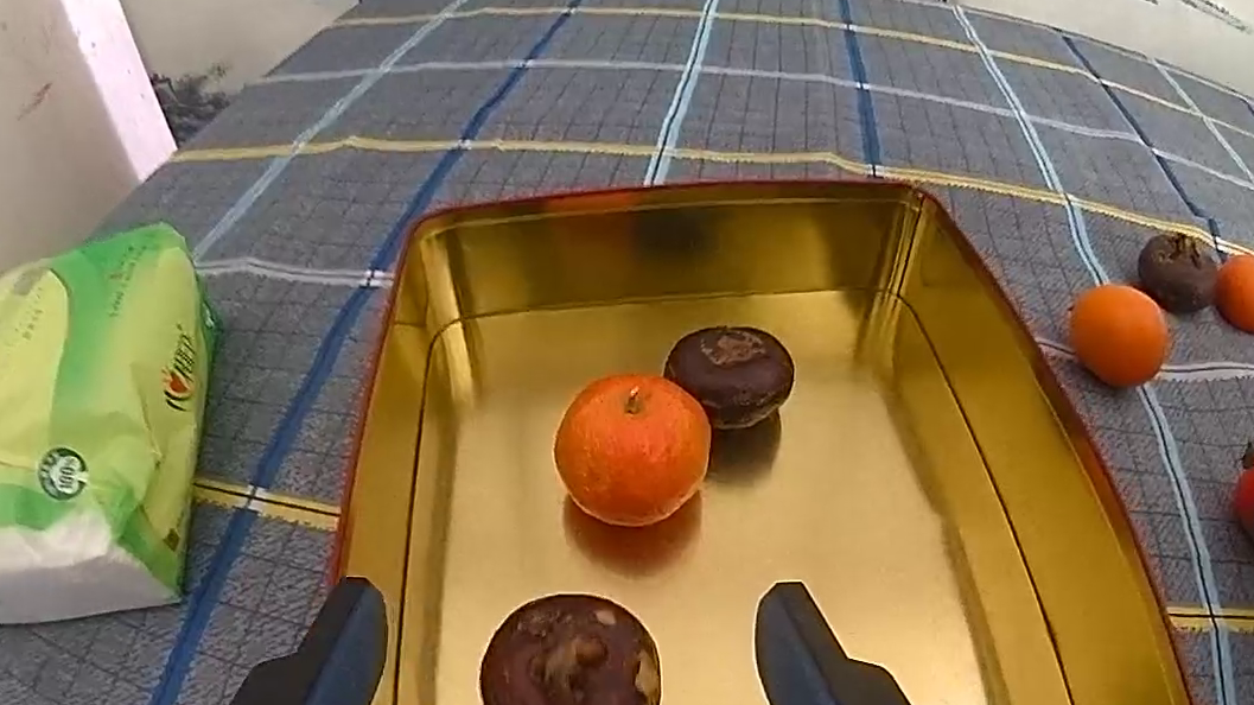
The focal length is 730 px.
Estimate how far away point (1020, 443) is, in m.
0.178
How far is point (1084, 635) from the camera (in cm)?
14.5
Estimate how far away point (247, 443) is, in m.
0.234
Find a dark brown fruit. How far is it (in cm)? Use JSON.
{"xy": [567, 672], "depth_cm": 14.9}
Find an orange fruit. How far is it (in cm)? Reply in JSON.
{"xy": [634, 436], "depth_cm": 18.2}
